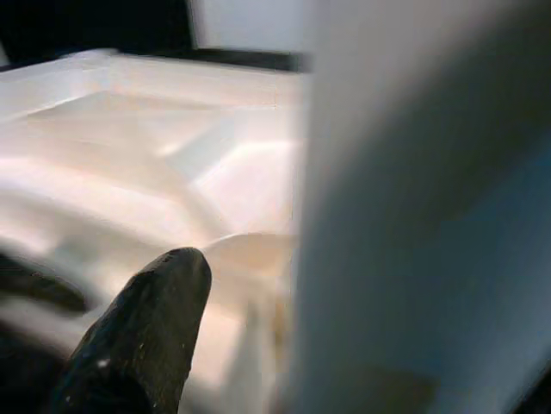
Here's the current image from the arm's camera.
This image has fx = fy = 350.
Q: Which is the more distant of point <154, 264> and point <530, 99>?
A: Point <530, 99>
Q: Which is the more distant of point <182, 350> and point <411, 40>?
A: Point <411, 40>
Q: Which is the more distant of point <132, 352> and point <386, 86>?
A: Point <386, 86>
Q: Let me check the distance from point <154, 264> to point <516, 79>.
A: Around 14.6 cm
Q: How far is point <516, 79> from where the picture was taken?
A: Around 13.4 cm
